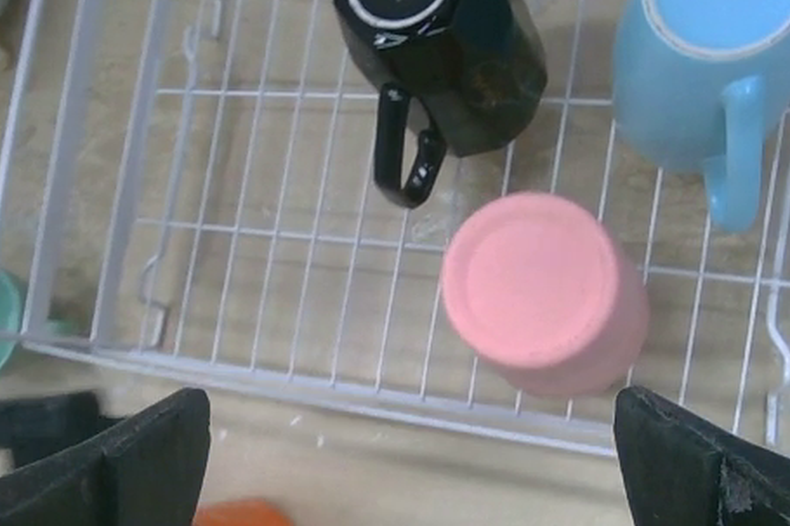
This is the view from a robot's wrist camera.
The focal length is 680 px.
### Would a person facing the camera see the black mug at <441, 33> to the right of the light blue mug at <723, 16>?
Yes.

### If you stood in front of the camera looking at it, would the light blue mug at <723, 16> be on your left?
Yes.

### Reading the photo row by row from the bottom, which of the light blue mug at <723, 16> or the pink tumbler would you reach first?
The pink tumbler.

